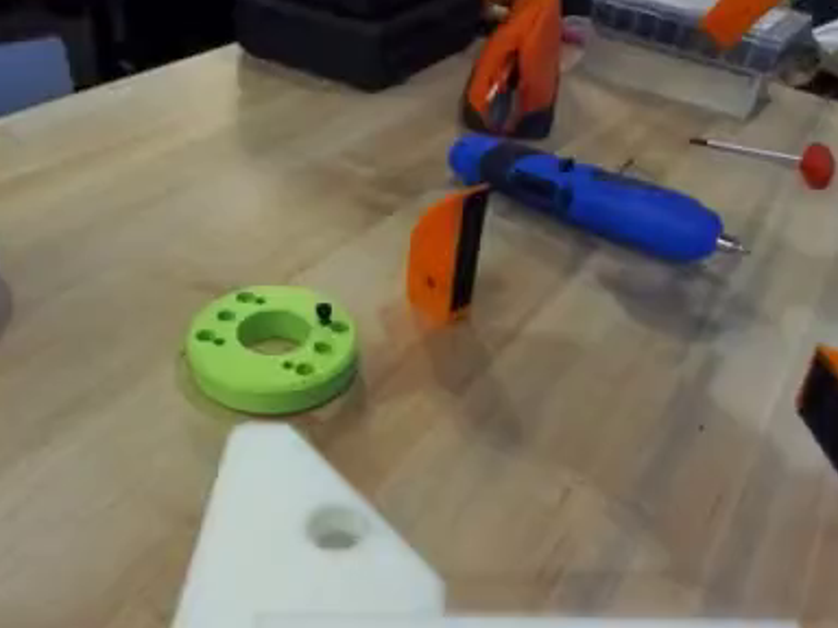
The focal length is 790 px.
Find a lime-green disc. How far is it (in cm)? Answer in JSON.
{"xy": [273, 332], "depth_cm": 43.9}
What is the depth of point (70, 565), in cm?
31.8
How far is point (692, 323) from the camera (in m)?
0.503
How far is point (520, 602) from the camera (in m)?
0.328
